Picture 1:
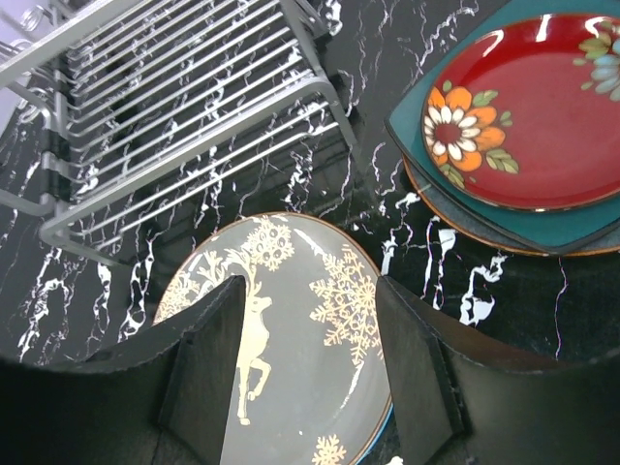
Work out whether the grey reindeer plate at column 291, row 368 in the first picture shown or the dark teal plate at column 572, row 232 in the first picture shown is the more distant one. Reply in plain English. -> The more distant is the grey reindeer plate.
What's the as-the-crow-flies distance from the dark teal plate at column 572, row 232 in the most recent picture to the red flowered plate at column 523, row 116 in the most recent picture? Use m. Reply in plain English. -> About 0.093 metres.
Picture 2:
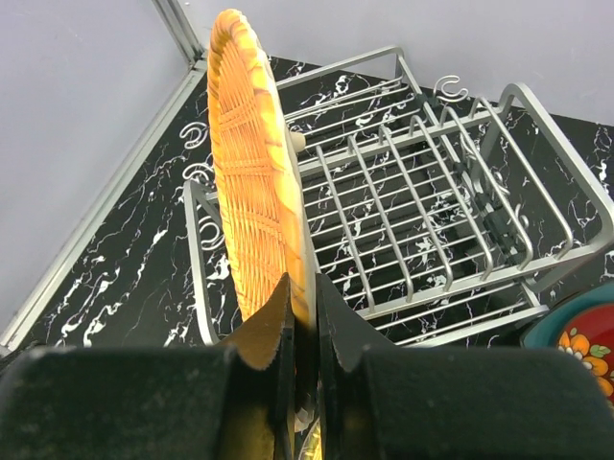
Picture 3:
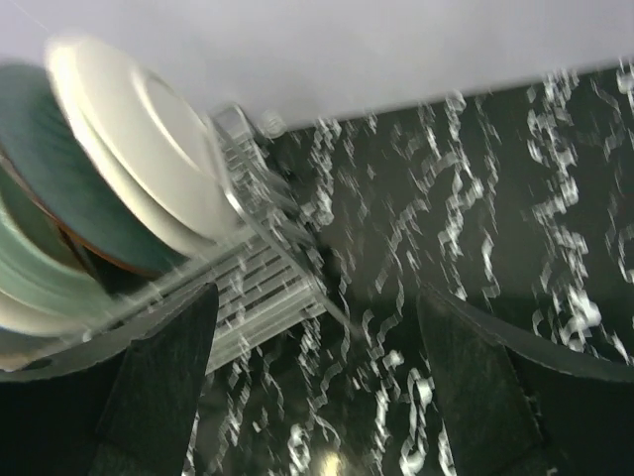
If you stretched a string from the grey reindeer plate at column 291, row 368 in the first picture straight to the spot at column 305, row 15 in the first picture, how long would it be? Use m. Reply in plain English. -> About 0.396 metres, straight-line.
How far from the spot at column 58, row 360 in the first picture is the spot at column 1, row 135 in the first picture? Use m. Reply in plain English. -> Somewhere around 0.411 metres.
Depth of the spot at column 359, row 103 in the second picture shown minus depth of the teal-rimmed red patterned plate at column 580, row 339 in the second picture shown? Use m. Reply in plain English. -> Roughly 0.244 metres farther from the camera.
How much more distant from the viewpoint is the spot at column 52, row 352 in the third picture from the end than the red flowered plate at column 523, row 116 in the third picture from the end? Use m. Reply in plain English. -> About 0.144 metres.
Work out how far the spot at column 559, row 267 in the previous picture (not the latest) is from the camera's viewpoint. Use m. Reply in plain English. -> About 0.325 metres.
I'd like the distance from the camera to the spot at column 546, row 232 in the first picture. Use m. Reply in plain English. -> 0.236 metres, roughly.
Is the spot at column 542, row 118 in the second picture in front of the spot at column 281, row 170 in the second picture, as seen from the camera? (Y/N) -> N
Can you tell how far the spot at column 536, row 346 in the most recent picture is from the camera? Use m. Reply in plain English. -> Its depth is about 0.086 metres.
